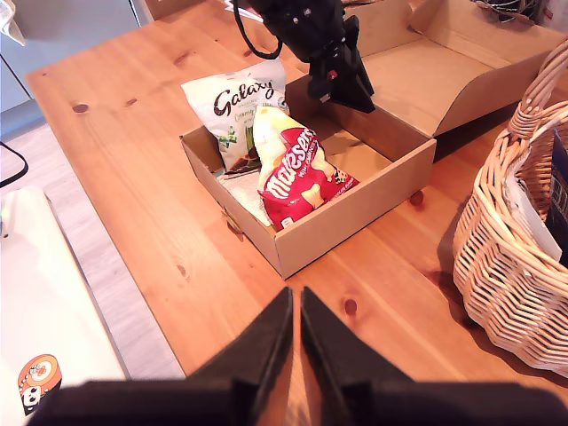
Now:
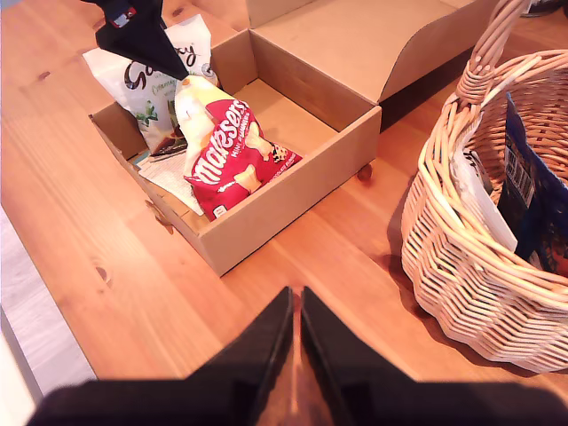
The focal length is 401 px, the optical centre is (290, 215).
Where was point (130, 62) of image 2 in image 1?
[220, 93]
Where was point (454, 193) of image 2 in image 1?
[506, 211]
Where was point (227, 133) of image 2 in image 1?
[297, 156]
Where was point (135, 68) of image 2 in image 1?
[223, 98]
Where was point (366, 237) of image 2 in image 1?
[417, 255]
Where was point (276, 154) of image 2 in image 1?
[338, 177]
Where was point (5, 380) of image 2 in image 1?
[98, 354]
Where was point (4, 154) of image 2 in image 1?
[98, 166]
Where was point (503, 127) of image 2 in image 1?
[548, 162]
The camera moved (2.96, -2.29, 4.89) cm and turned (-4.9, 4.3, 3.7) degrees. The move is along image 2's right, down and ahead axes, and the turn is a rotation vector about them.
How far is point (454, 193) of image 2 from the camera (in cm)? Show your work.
Match in image 1: (506, 211)
Lens distortion: small
With the camera's turn undone = (506, 211) rotated by (4.9, -4.3, -3.7) degrees = (468, 165)
Parallax in y = 165 - 193 = -28 px
Pixels from centre = 165 - 215 = -50 px
Depth = (focal length * move down - pixels from centre * move ahead) / parallax = (401 * (-2.29) - (-50) * 4.89) / (-28) = (-918.29 - (-244.5)) / (-28) = -673.79 / (-28) = 24.1 cm
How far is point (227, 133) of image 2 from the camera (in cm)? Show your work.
Match in image 1: (297, 156)
Lens distortion: small
With the camera's turn undone = (297, 156) rotated by (4.9, -4.3, -3.7) degrees = (262, 121)
Parallax in x = 262 - 227 = 35 px
Pixels from centre = 262 - 290 = -28 px
Depth = (focal length * move right - pixels from centre * move ahead) / parallax = (401 * 2.96 - (-28) * 4.89) / 35 = (1186.96 - (-136.92)) / 35 = 1323.88 / 35 = 37.8 cm
